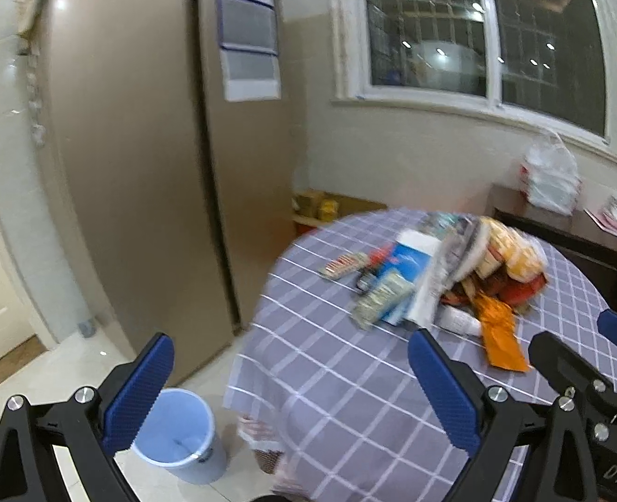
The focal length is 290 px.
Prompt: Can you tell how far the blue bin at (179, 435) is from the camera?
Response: It's 28.2 in away.

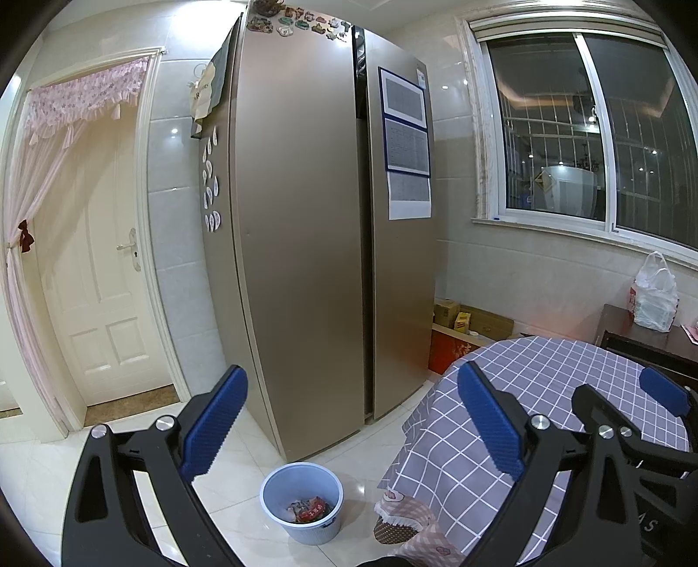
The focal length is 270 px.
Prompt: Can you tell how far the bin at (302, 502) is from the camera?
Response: It's 27.7 in away.

